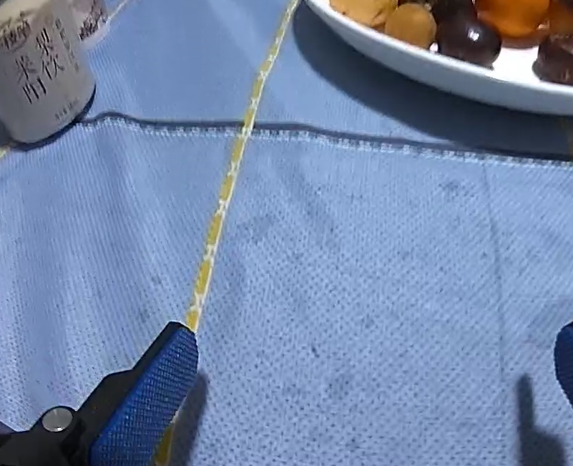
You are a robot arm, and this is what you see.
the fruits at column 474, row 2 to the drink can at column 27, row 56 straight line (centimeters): 24.7
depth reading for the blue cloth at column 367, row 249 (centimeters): 15.8
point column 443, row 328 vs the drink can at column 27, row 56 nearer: point column 443, row 328
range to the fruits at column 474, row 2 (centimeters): 20.9
